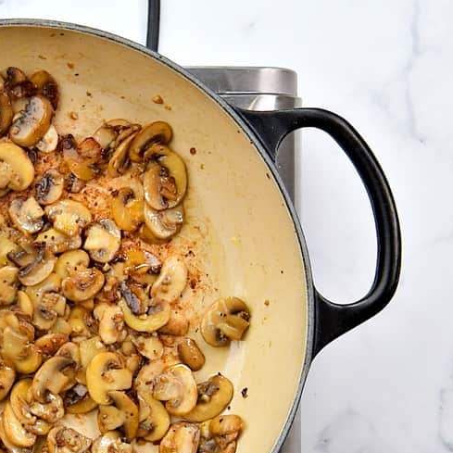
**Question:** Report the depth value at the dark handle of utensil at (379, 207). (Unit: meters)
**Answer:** 0.764 meters

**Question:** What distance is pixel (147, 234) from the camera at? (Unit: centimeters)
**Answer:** 85.9 centimeters

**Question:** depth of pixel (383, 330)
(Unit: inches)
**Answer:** 34.9 inches

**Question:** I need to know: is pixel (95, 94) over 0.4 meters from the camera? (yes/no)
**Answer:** Yes

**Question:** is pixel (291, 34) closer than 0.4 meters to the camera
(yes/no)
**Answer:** No

